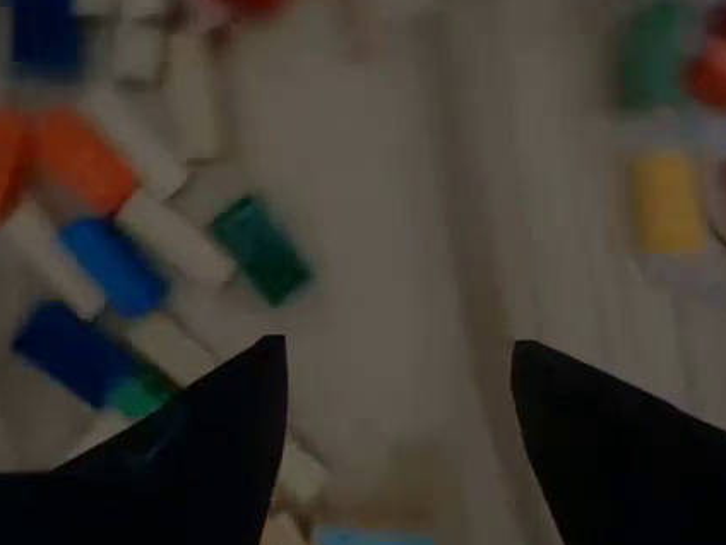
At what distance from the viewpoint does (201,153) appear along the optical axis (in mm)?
337

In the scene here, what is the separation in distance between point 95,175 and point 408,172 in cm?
18.8

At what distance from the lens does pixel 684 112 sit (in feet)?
1.187

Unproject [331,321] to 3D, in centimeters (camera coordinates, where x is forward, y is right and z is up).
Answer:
(35.3, -2.0, -3.1)

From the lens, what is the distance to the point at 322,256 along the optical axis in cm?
35.1

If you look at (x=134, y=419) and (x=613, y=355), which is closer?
(x=134, y=419)

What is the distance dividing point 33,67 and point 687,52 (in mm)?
405

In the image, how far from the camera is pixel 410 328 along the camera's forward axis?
35.9 centimetres

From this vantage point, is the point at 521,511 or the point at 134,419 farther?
the point at 521,511

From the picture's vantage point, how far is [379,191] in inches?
13.86

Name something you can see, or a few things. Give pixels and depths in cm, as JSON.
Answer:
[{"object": "green block", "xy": [262, 251], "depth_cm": 33.2}]

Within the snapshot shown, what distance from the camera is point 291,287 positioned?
0.338 meters

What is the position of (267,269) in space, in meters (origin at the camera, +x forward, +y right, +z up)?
(0.334, -0.057, 0.002)

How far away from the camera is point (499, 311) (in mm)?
364

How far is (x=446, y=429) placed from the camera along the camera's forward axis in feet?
1.197

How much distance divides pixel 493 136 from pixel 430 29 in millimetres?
78

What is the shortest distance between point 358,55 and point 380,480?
0.892 feet
